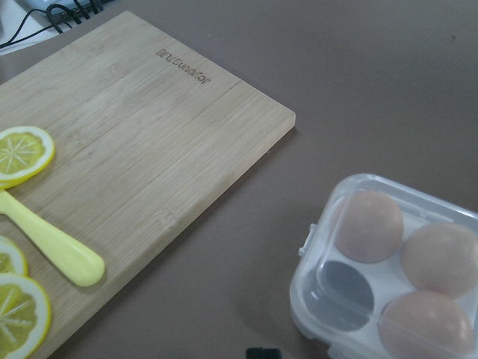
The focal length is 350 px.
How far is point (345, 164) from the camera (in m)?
0.29
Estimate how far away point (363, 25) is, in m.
0.39
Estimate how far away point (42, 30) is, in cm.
55.8
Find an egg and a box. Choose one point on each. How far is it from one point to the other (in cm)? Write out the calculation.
Egg: at (438, 257), depth: about 19.8 cm
Box: at (384, 286), depth: about 20.5 cm
Gap across the image: about 3.4 cm
Depth gap = 20.5 - 19.8 = 0.7 cm
Straight-line distance = sqrt(gap across the image^2 + depth gap^2) = sqrt(3.4^2 + 0.7^2) = 3.5 cm
